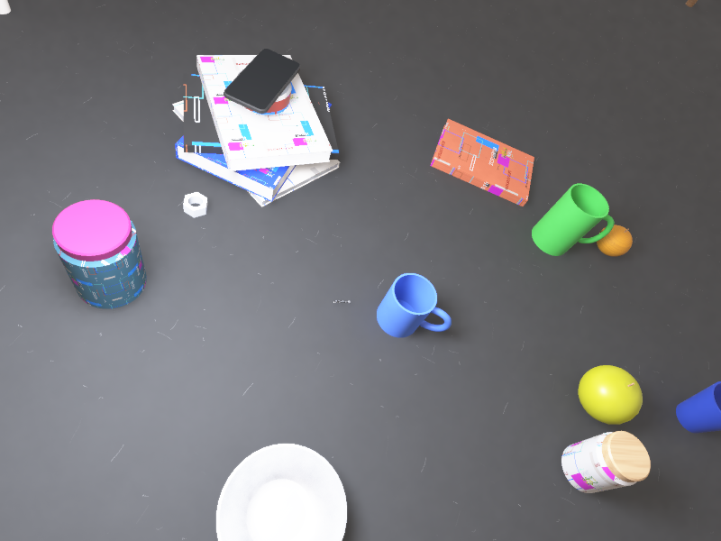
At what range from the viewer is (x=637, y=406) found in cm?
65.1

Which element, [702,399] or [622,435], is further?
[702,399]

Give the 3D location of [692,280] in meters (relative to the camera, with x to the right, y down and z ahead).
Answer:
(0.658, 0.021, 0.927)

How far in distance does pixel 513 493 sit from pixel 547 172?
656 mm

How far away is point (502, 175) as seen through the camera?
0.919 metres

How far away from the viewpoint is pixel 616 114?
1191 mm

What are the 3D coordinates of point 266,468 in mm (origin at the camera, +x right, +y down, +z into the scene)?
(-108, 227, 538)

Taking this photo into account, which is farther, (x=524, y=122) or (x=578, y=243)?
(x=524, y=122)

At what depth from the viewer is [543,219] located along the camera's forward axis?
33.37 inches

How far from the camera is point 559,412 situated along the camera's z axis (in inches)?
27.28

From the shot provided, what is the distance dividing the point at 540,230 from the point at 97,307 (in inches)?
28.35

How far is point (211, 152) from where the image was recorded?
72.3 centimetres

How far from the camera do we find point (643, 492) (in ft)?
2.166

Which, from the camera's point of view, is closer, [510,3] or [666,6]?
[510,3]

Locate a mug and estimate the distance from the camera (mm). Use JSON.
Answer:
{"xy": [414, 300], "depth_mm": 707}

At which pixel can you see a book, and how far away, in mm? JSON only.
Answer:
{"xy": [484, 162], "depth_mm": 925}

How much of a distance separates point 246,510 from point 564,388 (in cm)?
49.0

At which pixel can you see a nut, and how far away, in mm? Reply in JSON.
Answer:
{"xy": [195, 209], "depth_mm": 696}

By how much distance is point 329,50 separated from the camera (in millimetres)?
1019

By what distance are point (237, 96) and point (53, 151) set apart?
293 millimetres
